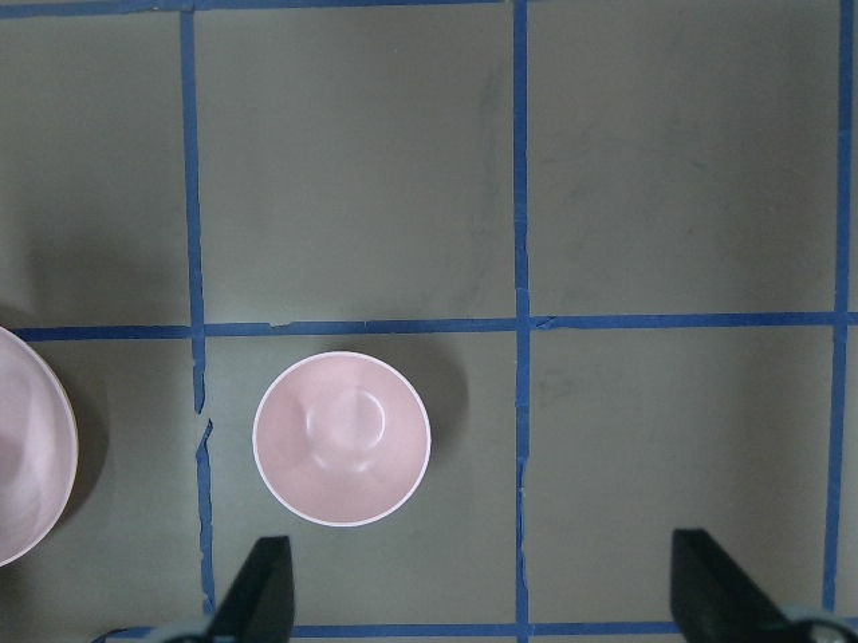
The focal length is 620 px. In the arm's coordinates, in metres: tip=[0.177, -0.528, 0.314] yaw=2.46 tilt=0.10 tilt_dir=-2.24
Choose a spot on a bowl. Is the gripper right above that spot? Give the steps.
Bowl: at (342, 437)
Spot straight below the gripper: (453, 400)
Offset right in the picture ≈ -0.084 m
Offset up in the picture ≈ -0.025 m
Picture right, in the arm's axes = (cos(yaw), sin(yaw)) = (cos(2.46), sin(2.46)) = (-0.777, 0.630)
Picture up, in the arm's axes = (-sin(yaw), cos(yaw)) = (-0.630, -0.777)
Move = offset right * picture right + offset up * picture up = -0.084 * (-0.777, 0.630) + (-0.025) * (-0.630, -0.777) = (0.081, -0.033) m
New position = tip + move = (0.177, -0.528) + (0.081, -0.033) = (0.258, -0.561) m
Length of the move = sqrt(0.081^2 + (-0.033)^2) = 0.087 m
Lined up (within 0.02 m)? 0.087 >= 0.02, so no
